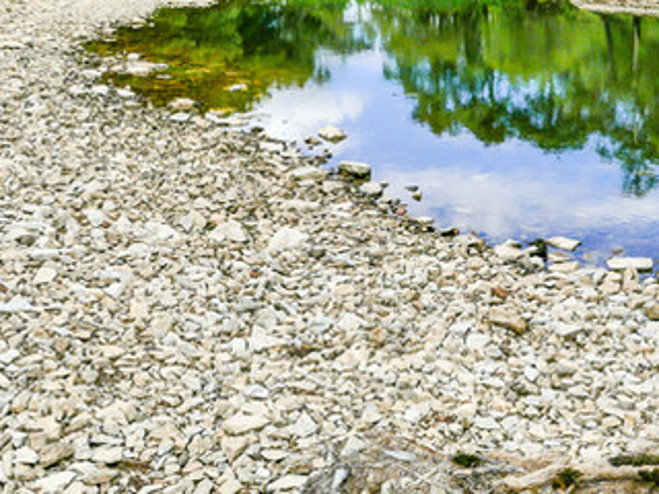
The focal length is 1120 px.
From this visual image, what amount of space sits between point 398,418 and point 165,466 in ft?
6.83

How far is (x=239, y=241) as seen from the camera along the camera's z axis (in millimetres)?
14381

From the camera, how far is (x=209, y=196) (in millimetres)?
16374

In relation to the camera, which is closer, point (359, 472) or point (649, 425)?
point (359, 472)

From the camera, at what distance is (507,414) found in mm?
9990

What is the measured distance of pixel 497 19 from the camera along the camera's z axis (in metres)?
46.1

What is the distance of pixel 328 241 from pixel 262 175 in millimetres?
3610

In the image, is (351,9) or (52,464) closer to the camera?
(52,464)

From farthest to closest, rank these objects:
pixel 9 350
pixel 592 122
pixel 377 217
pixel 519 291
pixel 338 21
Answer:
pixel 338 21, pixel 592 122, pixel 377 217, pixel 519 291, pixel 9 350

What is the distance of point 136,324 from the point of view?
11325 millimetres

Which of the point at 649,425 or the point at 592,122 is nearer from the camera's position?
the point at 649,425

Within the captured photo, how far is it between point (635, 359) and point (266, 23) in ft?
101

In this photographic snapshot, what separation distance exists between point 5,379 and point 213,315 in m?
2.61

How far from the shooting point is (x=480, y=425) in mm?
9705

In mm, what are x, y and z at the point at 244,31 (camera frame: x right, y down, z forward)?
(-2924, -7270, 37650)

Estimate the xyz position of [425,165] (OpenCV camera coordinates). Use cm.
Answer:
(171, -149, 2083)

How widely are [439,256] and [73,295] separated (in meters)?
5.14

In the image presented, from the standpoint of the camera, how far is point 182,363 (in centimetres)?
1055

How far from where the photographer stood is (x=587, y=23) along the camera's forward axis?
144 ft

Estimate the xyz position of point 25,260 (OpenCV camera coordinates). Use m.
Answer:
(-3.55, 0.16, 12.75)

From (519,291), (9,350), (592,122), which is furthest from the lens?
(592,122)

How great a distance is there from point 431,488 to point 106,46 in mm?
25725

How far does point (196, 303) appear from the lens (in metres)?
12.0
